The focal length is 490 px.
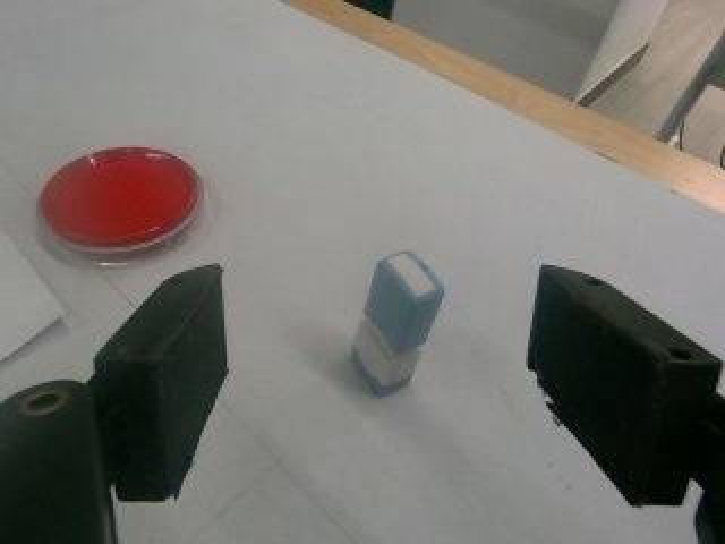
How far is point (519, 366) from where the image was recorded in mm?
221

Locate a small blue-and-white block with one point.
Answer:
(395,325)

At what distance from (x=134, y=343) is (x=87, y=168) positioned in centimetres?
22.5

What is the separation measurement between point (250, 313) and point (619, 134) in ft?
1.147

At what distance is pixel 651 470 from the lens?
7.4 centimetres

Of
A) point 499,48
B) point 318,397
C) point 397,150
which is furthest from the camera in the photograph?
point 499,48

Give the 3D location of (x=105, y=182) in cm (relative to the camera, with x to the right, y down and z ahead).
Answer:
(-13.3, -4.6, 24.7)

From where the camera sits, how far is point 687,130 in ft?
5.691

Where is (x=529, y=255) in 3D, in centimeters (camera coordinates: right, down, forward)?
(8.9, -0.9, 27.1)

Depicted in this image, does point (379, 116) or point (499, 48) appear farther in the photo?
point (499, 48)

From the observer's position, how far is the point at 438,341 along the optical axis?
0.735 ft

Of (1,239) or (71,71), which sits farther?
(71,71)

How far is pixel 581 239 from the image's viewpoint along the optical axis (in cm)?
28.5

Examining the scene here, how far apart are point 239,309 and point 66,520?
0.177 meters

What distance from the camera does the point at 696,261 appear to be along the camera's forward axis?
285mm

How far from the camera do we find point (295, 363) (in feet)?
0.676

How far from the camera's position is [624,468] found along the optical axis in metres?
0.078

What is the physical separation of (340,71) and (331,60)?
0.062 feet
